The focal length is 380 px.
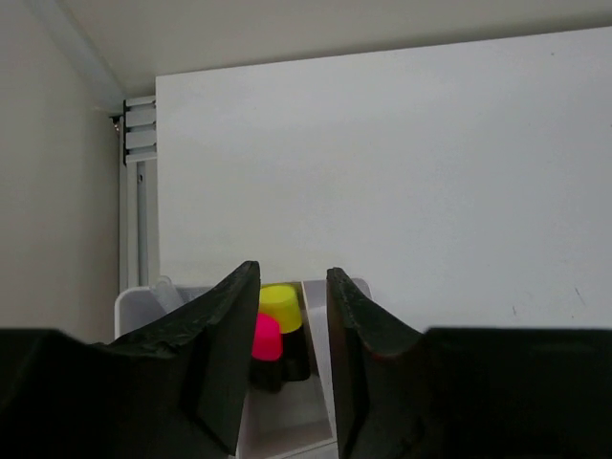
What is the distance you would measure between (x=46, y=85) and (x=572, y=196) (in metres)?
0.500

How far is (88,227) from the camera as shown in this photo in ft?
1.174

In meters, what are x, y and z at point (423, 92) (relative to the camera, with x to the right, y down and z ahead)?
(0.132, -0.158, 0.420)

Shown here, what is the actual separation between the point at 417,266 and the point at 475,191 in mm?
103

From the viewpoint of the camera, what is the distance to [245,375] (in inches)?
5.15

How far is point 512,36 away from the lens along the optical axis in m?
0.464

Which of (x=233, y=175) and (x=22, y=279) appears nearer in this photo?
(x=22, y=279)

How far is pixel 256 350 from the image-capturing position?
23.2 centimetres

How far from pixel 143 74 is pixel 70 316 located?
0.272m

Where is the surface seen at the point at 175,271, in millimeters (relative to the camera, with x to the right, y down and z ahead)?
(-117, 34, 335)

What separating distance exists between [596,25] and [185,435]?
633 mm

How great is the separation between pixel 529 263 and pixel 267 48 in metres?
0.349

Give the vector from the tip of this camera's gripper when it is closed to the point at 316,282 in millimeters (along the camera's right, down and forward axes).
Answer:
(13, 16, 96)

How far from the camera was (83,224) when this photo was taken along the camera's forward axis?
0.347 metres

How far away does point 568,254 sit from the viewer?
0.348m

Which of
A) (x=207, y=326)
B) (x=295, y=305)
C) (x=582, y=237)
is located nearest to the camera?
(x=207, y=326)

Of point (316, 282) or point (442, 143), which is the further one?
point (442, 143)

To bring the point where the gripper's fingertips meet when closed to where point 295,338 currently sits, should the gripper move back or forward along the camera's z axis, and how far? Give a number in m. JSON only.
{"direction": "forward", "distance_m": 0.092}

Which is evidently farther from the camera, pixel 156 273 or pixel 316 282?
pixel 156 273

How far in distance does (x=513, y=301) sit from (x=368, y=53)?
1.031 feet

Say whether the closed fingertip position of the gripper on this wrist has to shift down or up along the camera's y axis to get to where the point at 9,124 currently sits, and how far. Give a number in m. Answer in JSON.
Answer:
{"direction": "up", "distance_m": 0.093}

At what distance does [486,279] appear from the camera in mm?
338

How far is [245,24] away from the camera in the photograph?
38.4cm

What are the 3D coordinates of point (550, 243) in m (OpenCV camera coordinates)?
(0.232, 0.010, 0.353)

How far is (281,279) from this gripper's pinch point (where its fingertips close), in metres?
0.186

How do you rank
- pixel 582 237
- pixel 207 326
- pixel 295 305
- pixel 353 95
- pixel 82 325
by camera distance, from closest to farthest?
pixel 207 326 < pixel 295 305 < pixel 82 325 < pixel 582 237 < pixel 353 95

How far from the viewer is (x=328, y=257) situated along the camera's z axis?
0.343m
